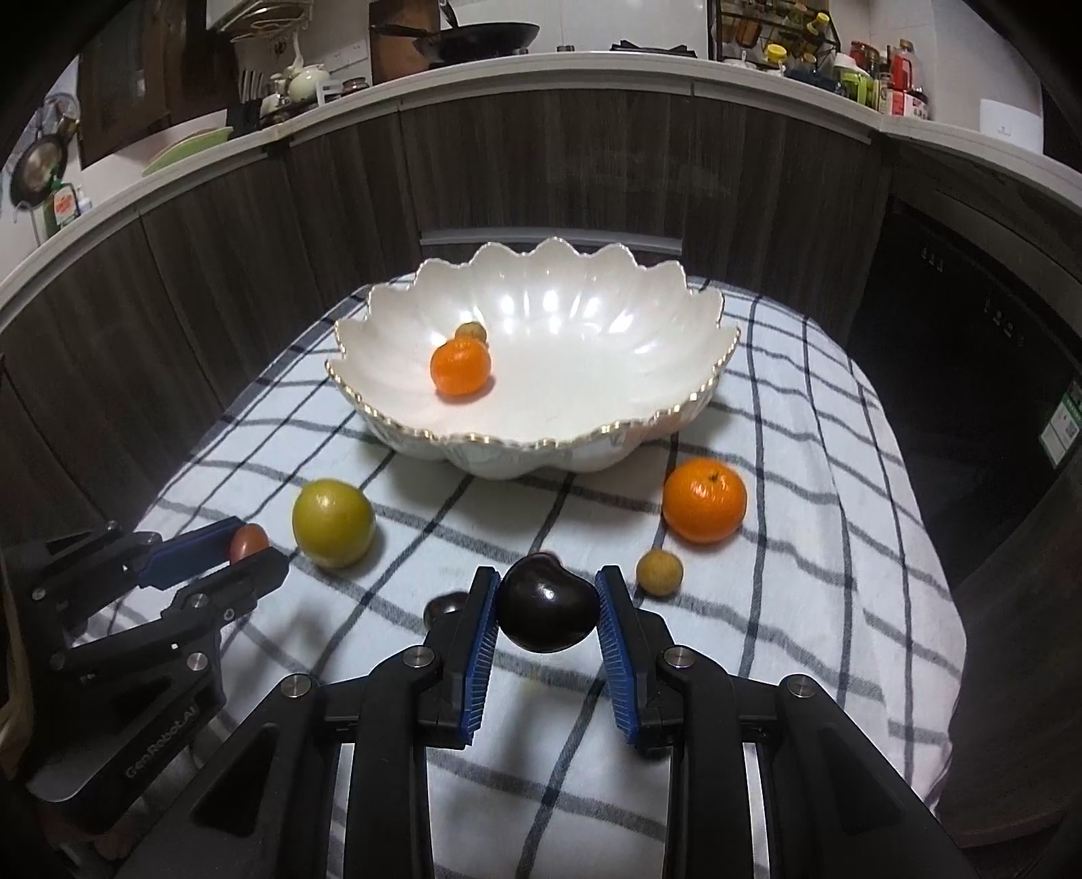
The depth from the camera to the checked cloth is 181 mm.
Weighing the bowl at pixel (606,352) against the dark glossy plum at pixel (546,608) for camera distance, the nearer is the dark glossy plum.
